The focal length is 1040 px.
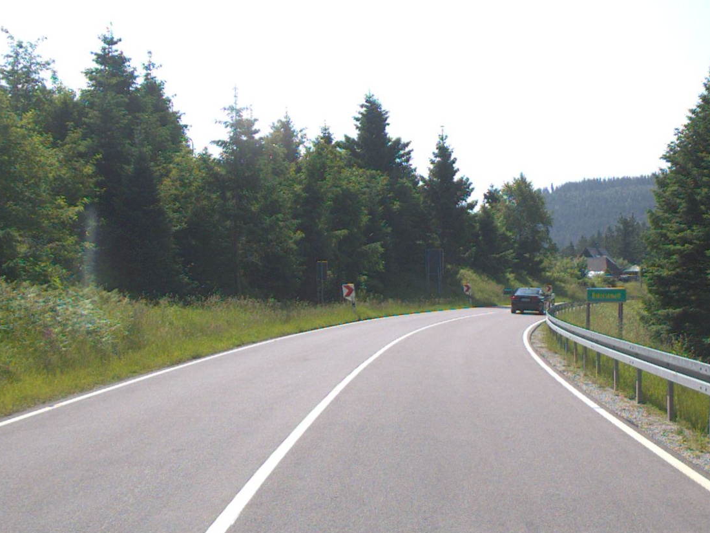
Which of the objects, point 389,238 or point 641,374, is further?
point 389,238

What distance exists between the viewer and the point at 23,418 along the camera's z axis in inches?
505

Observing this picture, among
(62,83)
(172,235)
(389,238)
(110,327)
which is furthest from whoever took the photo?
(389,238)

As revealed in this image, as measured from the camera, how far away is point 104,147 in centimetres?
4186

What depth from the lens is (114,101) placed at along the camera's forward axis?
42016 mm

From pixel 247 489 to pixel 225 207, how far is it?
37853mm

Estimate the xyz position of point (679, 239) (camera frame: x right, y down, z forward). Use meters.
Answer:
(11.81, -0.95, 37.19)

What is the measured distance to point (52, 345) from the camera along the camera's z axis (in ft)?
68.0

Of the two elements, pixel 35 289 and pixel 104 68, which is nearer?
pixel 35 289

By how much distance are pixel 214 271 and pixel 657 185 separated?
21.0 m

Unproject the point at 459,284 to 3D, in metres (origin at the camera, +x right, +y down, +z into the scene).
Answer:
(7.92, 1.33, 78.81)

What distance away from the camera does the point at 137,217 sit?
128 ft

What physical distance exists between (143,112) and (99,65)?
285 centimetres

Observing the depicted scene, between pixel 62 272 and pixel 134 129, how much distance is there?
47.1 ft

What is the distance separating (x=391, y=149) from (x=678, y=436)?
68.4 meters

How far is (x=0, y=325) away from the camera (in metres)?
20.2

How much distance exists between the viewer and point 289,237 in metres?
55.1

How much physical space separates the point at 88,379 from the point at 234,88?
31642 millimetres

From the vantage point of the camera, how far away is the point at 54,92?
46.0m

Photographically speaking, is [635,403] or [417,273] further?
[417,273]

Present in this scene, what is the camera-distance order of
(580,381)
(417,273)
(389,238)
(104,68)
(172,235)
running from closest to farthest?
(580,381) → (104,68) → (172,235) → (389,238) → (417,273)

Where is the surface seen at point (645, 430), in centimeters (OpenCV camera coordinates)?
(317, 170, 1116)

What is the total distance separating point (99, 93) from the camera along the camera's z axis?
41.9 metres
